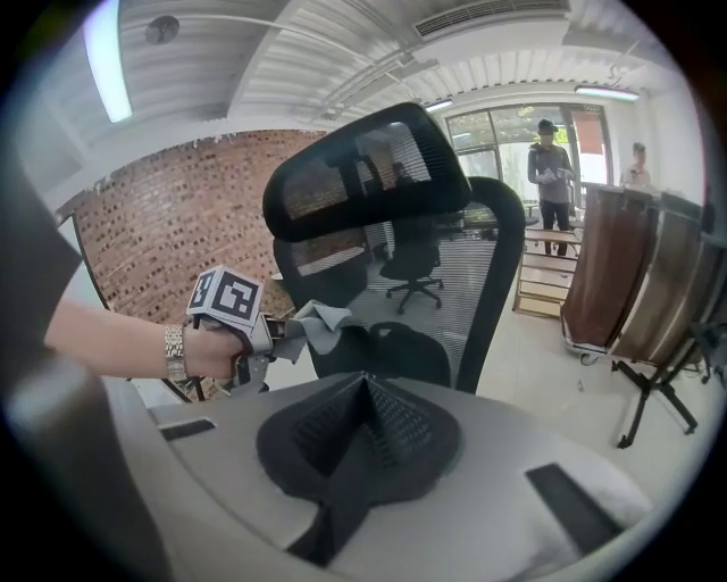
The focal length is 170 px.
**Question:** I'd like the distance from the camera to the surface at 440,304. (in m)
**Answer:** 0.268 m.

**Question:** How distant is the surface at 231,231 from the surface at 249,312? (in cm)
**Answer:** 173.6 cm.

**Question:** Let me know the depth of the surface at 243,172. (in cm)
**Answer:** 133.1 cm.

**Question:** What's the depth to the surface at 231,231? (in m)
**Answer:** 1.361 m.

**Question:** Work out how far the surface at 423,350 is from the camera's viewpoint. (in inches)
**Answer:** 12.0 in.

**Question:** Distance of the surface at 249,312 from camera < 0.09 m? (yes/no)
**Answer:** No.

